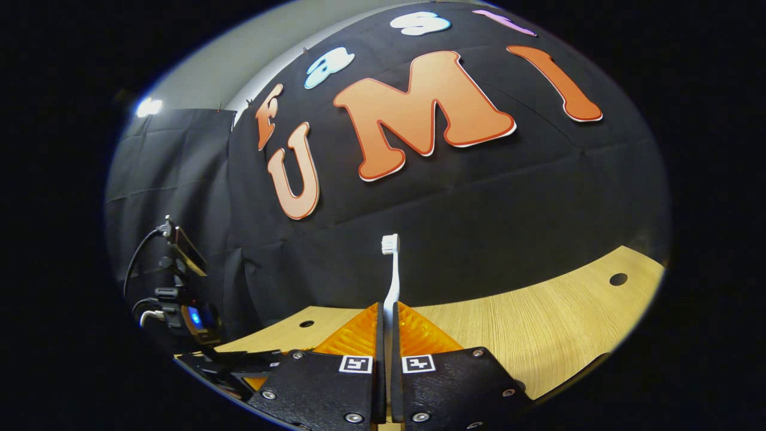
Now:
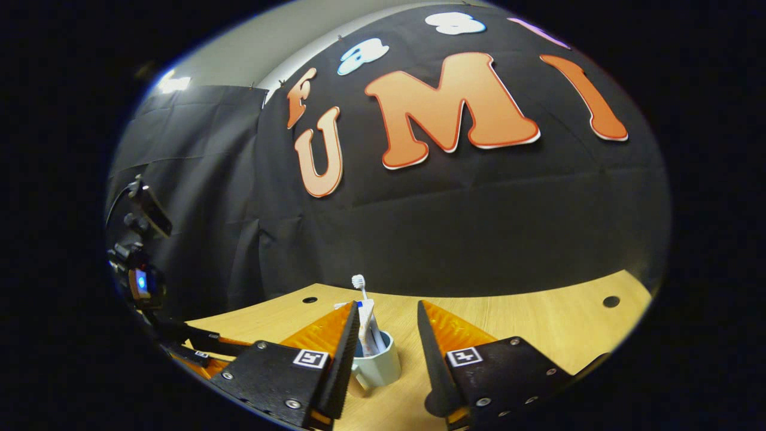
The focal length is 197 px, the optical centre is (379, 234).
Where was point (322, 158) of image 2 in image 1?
[297, 178]
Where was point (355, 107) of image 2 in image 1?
[325, 120]
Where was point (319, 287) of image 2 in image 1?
[314, 310]
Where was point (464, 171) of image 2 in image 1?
[444, 173]
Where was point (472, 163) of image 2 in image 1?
[451, 164]
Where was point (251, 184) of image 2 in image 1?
[228, 211]
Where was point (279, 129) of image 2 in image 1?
[250, 152]
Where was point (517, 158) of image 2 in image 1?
[496, 152]
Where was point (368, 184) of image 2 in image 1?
[348, 199]
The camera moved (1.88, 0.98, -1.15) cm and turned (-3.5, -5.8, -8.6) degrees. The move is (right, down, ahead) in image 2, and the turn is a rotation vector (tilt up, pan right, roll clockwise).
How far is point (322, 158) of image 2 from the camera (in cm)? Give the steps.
Match in image 1: (297, 178)
Lens distortion: too large to triangulate
Depth by eye ≈ 61.9 cm
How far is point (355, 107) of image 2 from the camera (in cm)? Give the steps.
Match in image 1: (325, 120)
Lens distortion: too large to triangulate
Depth by eye ≈ 47.9 cm
